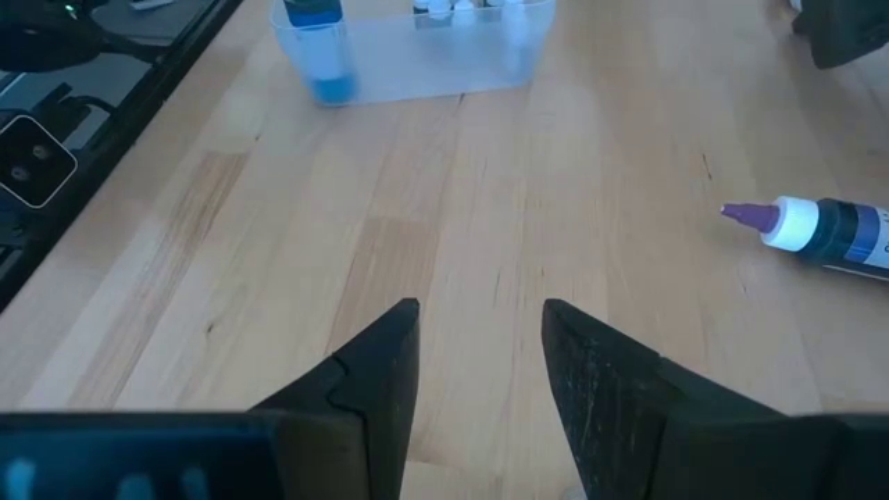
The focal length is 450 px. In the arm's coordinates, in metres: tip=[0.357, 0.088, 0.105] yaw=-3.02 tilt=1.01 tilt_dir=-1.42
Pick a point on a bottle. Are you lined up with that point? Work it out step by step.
Bottle: pixel (831, 229)
Spot straight below the gripper: (480, 443)
Offset right in the image ≈ 0.177 m
Offset up in the image ≈ 0.089 m
Image right, in the arm's axes = (cos(yaw), sin(yaw)) = (cos(-3.02), sin(-3.02)) = (-0.993, -0.121)
Image up, in the arm's axes = (-sin(yaw), cos(yaw)) = (0.121, -0.993)
Move = offset right × image right + offset up × image up = 0.177 × (-0.993, -0.121) + 0.089 × (0.121, -0.993) = (-0.165, -0.110) m
New position = tip + move = (0.357, 0.088) + (-0.165, -0.110) = (0.192, -0.022) m
Distance to move = √((-0.165)² + (-0.110)²) = 0.198 m
Lined up (within 0.02 m)? 0.198 ≥ 0.02, so no
